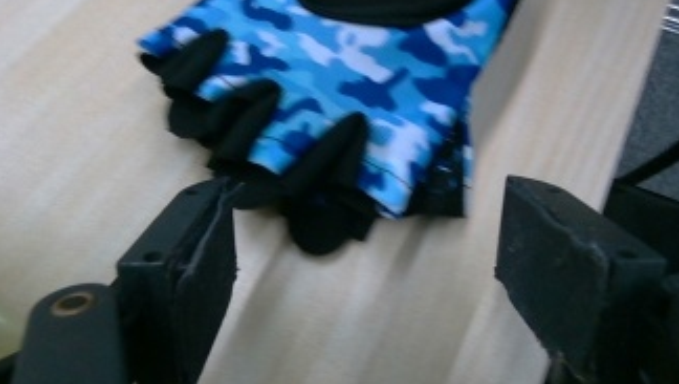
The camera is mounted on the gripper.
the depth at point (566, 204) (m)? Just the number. 0.081
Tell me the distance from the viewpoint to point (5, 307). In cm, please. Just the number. 11.8
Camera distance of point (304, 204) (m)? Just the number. 0.122
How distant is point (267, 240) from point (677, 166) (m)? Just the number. 1.109
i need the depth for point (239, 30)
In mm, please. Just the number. 127
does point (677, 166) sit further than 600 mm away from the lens Yep
